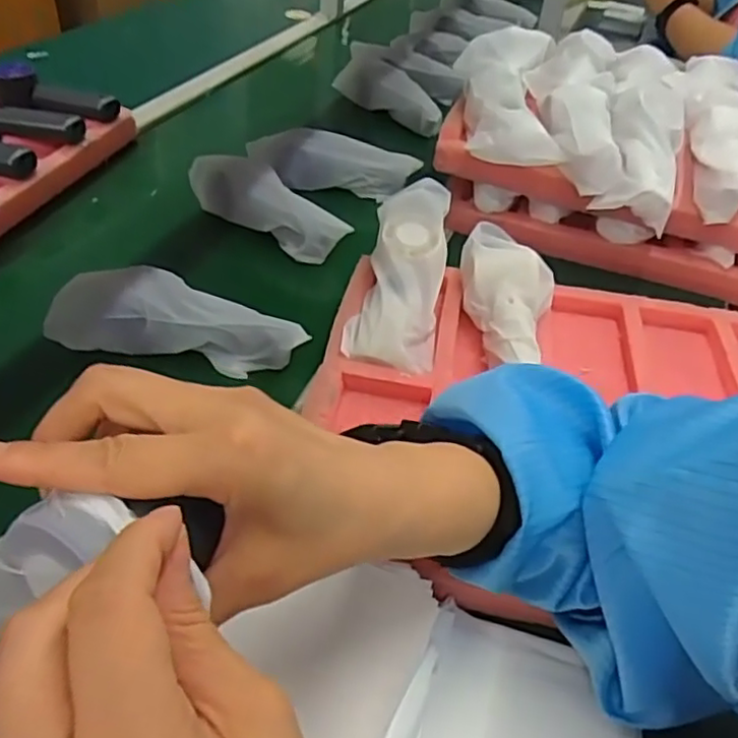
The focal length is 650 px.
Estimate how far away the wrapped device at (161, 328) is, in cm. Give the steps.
Edge pixels: (55, 295), (309, 339)
Real size ≈ 21.6 cm
Apparent size = √((309 − 55)² + (339 − 295)²) = 258 px
Depth = focal length × real size ÷ apparent size = 650 × 21.6 ÷ 258 = 54.4 cm
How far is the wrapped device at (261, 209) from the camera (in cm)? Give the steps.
Edge pixels: (192, 162), (337, 242)
Real size ≈ 17.7 cm
Apparent size = √((337 − 192)² + (242 − 162)²) = 166 px
Depth = focal length × real size ÷ apparent size = 650 × 17.7 ÷ 166 = 69.3 cm
